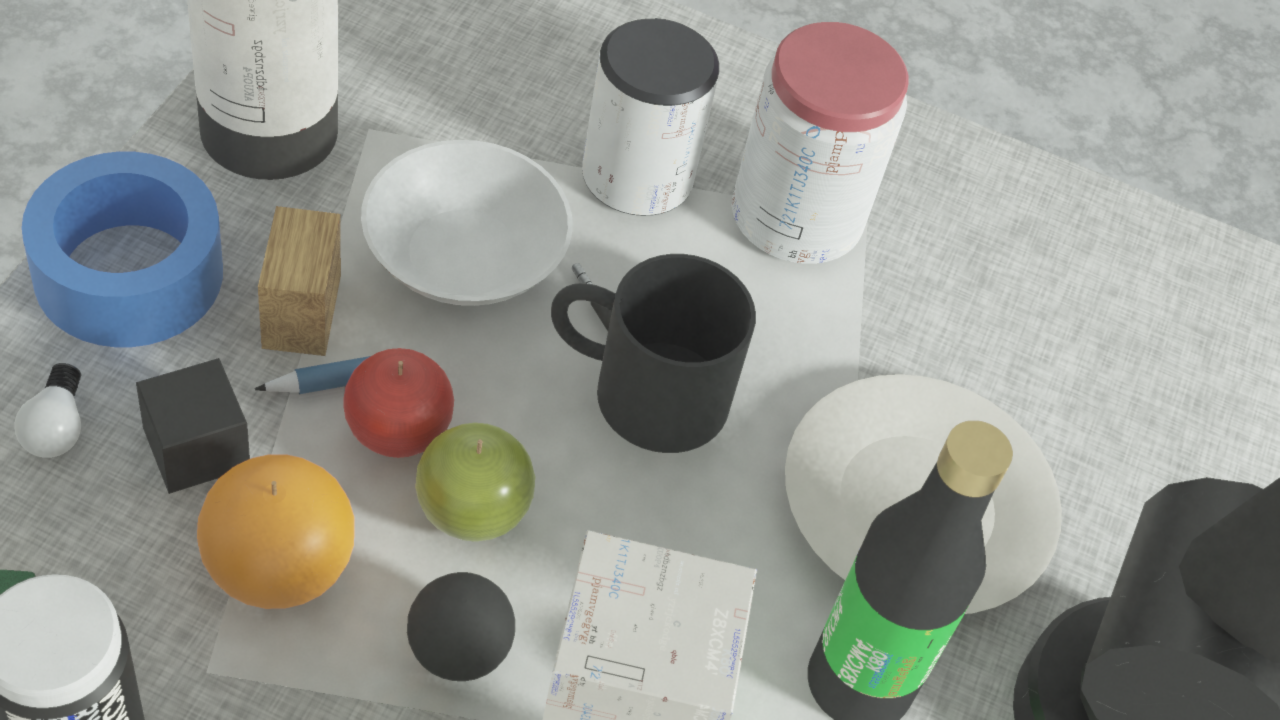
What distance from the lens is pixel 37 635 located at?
80.2 cm

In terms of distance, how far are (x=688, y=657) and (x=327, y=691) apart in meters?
0.281

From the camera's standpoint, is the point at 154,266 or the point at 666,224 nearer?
the point at 154,266

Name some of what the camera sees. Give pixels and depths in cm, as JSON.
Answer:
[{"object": "bulb", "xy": [51, 415], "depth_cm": 97.7}, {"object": "block", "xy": [300, 281], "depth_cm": 102.0}]

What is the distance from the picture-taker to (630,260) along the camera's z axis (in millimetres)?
1139

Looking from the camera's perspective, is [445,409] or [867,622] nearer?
[867,622]

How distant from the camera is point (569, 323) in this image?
1.057 metres

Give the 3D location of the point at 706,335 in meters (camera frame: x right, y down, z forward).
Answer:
(0.040, -0.015, 1.080)

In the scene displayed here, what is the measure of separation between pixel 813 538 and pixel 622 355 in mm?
149

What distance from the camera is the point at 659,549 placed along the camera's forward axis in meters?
0.761

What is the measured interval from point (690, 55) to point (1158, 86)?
1601 millimetres

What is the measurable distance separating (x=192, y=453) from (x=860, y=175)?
42.5 cm

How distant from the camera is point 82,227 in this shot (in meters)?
1.083

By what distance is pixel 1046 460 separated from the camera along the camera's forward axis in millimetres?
1067

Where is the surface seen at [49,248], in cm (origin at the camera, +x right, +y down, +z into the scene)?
(-33.7, -6.4, 102.6)

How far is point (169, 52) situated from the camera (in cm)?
231.5

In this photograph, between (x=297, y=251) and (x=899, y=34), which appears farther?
(x=899, y=34)

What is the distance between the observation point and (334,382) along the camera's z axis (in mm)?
1042
